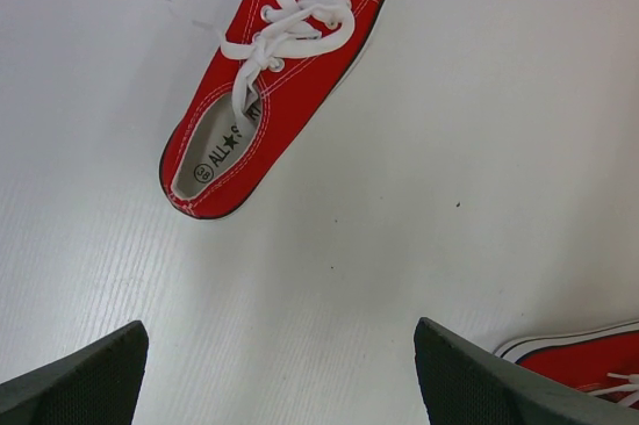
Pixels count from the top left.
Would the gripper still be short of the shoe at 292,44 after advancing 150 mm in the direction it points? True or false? true
